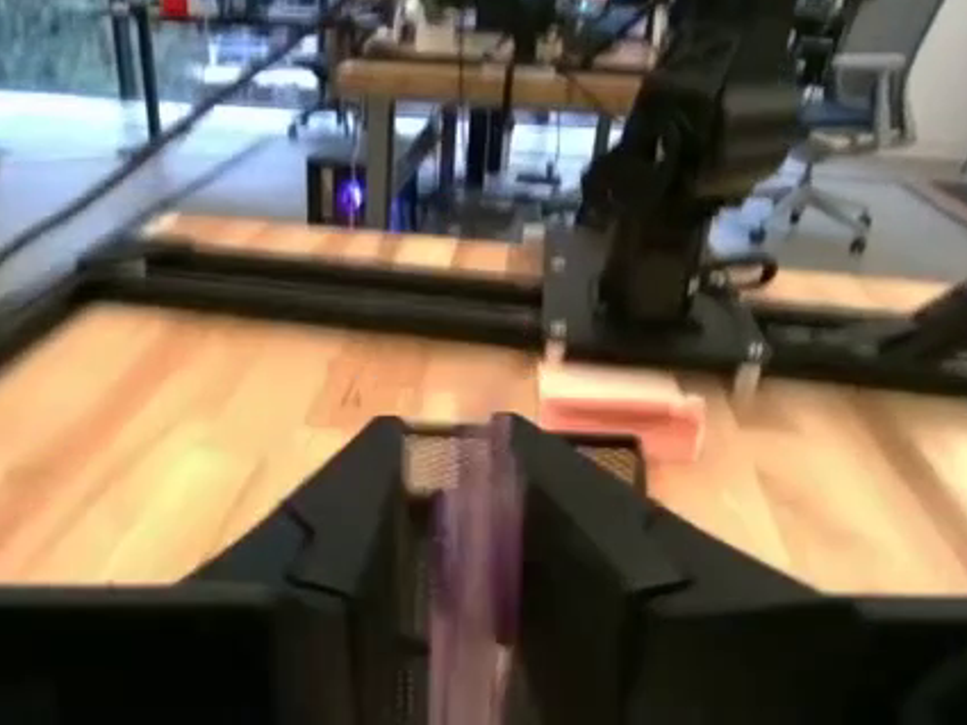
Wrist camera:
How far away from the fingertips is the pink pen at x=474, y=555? 2.6cm.
